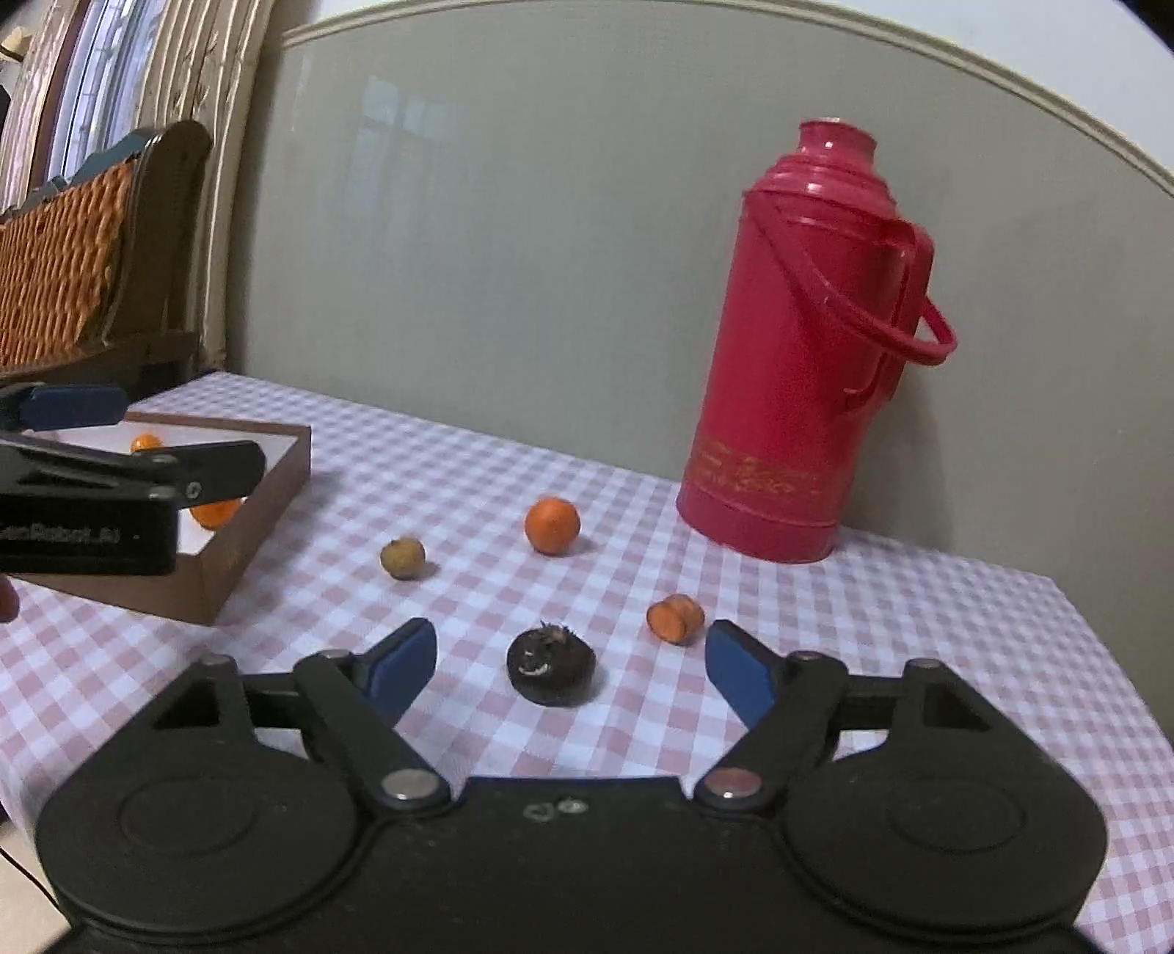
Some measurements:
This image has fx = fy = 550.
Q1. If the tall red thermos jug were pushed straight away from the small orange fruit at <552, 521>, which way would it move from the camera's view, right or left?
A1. right

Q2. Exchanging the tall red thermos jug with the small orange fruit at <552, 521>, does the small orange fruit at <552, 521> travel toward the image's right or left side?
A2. right

